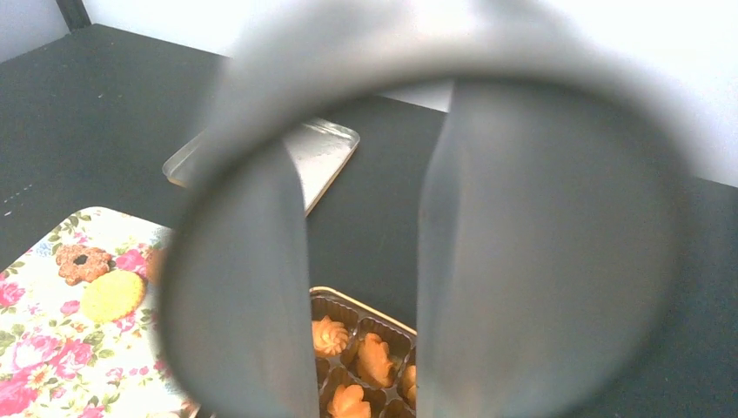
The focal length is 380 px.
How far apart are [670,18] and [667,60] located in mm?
51

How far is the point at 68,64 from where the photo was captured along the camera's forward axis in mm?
586

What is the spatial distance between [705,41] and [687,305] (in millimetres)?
313

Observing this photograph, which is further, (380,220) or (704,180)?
(704,180)

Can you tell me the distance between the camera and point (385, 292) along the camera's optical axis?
35.5 centimetres

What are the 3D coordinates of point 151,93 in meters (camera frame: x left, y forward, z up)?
(0.313, 0.550, 0.171)

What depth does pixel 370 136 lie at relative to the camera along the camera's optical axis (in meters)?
0.53

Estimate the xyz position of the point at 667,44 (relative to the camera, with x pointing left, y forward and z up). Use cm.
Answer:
(-37.1, 45.6, 20.2)

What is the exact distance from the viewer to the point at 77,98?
52.3 centimetres

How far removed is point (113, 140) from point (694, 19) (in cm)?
71.0

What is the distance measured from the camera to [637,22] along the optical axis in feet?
1.48

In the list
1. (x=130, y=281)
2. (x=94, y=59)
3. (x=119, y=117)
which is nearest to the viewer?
(x=130, y=281)

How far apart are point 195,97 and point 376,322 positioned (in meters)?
0.45

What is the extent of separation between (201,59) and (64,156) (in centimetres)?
28.3

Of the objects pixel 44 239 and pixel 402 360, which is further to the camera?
pixel 44 239

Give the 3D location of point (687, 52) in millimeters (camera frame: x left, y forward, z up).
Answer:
(-394, 455, 192)

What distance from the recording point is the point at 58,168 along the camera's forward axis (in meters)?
0.43

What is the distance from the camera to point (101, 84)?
555mm

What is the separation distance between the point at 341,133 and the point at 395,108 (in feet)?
0.38

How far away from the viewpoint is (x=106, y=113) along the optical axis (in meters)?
0.51

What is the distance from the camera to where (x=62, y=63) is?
58.7 cm

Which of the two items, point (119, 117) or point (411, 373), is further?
point (119, 117)

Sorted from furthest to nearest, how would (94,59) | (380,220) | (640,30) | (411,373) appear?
(94,59)
(640,30)
(380,220)
(411,373)
